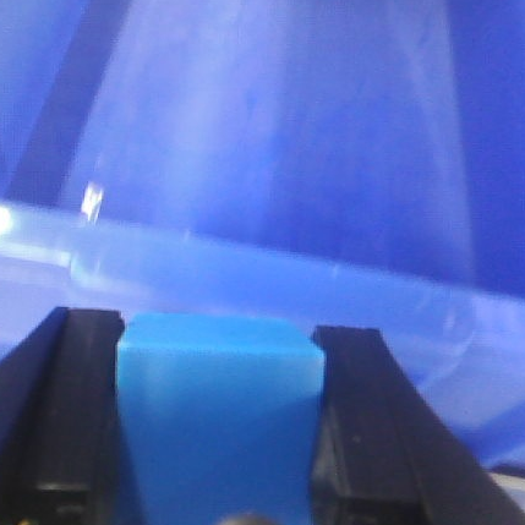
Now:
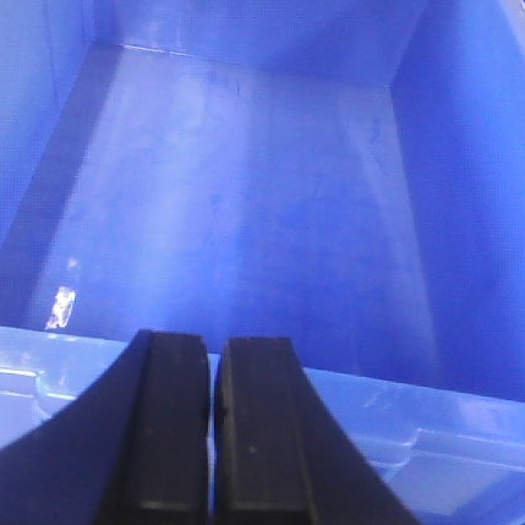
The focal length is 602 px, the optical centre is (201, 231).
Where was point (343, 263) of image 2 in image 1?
[381, 172]
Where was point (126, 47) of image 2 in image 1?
out of view
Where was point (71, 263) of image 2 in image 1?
[100, 161]
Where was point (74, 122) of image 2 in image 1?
[102, 12]
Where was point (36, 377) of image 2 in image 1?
[69, 266]
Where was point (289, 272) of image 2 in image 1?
[324, 178]
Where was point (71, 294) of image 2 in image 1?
[100, 190]
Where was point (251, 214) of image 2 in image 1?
[287, 117]
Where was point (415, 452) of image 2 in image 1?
[461, 360]
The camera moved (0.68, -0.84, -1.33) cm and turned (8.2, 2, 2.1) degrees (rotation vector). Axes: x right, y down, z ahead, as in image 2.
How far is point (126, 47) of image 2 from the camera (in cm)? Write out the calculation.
Same point in image 1: out of view, so can't triangulate
Depth by eye: about 60.7 cm
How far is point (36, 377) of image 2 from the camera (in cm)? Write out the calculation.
Same point in image 1: (69, 266)
Lens distortion: small
Without the rotation = (69, 266) rotated by (-8.2, -2, -2.1) degrees = (47, 360)
Parallax in y = 360 - 377 = -17 px
Pixels from centre = 360 - 231 = 129 px
Depth = (focal length * move down - pixels from centre * move ahead) / parallax = (602 * (-0.84) - 129 * (-1.33)) / (-17) = (-505.68 - (-171.57)) / (-17) = -334.11 / (-17) = 19.7 cm
